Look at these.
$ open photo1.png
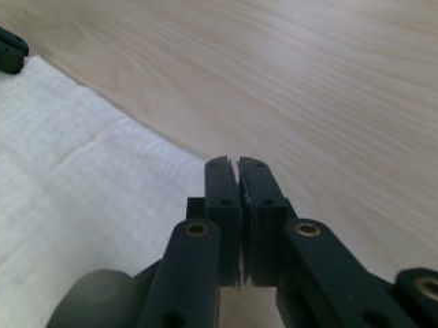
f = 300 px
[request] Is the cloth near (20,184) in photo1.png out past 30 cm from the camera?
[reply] no
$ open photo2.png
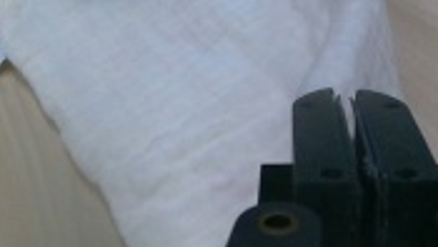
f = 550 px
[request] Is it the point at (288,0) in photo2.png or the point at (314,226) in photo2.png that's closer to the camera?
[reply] the point at (314,226) in photo2.png
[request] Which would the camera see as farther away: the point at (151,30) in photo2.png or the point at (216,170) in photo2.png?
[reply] the point at (151,30) in photo2.png
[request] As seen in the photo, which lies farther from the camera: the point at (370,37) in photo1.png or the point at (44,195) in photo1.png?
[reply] the point at (370,37) in photo1.png
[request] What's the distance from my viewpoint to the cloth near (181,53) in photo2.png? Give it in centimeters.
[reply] 23.8 cm
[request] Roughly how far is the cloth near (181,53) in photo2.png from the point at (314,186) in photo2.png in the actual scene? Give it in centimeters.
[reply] 17.0 cm
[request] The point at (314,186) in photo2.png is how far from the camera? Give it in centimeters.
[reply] 7.5 cm
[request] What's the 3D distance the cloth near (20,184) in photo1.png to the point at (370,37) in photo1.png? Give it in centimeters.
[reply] 25.2 cm
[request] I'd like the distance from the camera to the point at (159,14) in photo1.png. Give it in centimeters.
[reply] 27.1 cm
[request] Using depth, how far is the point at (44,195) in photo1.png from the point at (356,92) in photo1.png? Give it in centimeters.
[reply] 19.8 cm
